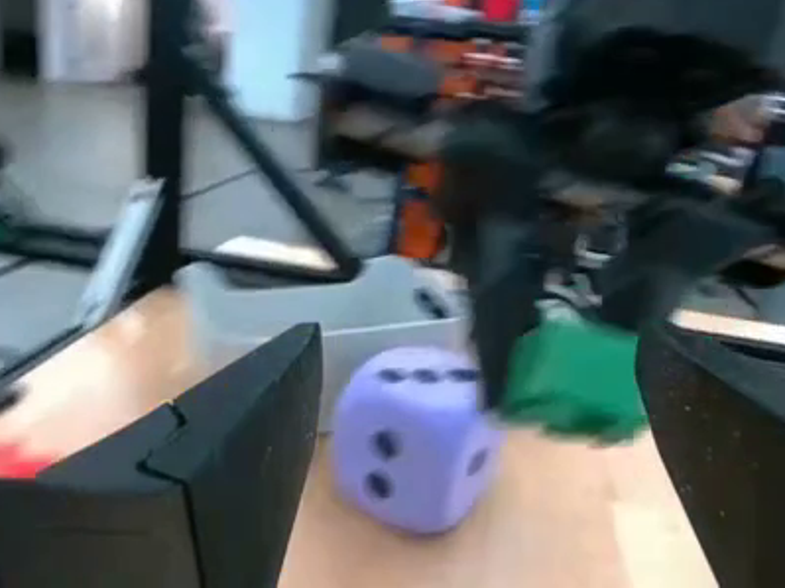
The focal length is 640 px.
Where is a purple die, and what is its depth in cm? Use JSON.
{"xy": [416, 443], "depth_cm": 33.8}
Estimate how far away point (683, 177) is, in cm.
21.2
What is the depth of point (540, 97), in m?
0.21
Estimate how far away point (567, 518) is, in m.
0.39
